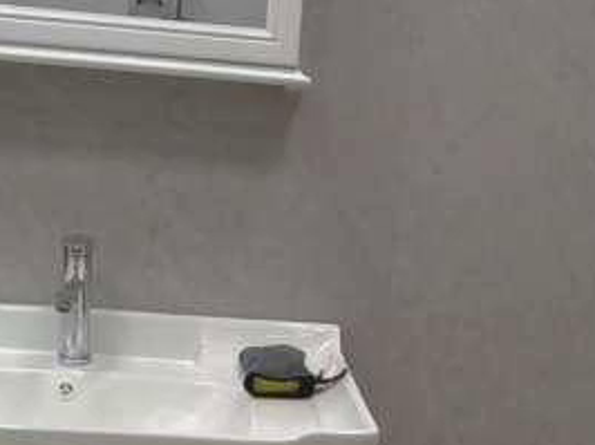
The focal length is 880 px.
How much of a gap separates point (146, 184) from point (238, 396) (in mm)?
363

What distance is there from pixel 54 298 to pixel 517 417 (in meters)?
0.778

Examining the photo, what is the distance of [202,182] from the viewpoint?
1.366 m

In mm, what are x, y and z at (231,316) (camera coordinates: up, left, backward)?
(-151, 105, -1387)

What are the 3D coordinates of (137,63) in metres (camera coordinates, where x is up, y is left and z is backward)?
(0.217, 0.220, -1.227)

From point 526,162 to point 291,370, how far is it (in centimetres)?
52.2

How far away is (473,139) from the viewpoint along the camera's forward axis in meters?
1.391

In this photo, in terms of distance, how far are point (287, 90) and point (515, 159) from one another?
1.246ft

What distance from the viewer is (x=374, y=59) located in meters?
1.370

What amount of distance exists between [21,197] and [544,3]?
2.837 feet

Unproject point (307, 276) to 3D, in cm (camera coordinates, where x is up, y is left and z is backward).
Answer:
(-8.7, -1.6, -139.1)

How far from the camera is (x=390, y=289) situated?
140.3 cm

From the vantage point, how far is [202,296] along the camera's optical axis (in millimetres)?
1381

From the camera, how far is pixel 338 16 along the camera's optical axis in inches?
53.55

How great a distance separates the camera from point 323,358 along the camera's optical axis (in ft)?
4.206

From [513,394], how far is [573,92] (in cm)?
50.2

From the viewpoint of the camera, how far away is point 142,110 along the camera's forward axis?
1.350m

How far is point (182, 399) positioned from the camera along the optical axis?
4.107ft
